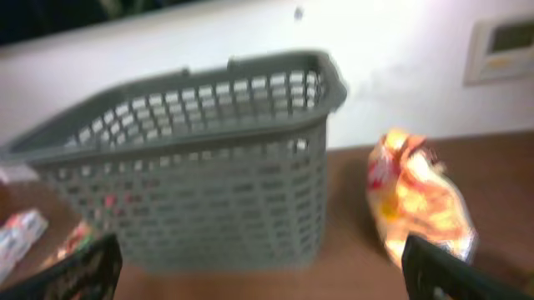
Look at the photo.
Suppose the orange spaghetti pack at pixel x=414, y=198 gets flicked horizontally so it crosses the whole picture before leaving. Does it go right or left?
left
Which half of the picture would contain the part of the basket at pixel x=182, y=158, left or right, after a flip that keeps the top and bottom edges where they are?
right
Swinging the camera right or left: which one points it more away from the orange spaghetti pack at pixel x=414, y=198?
left
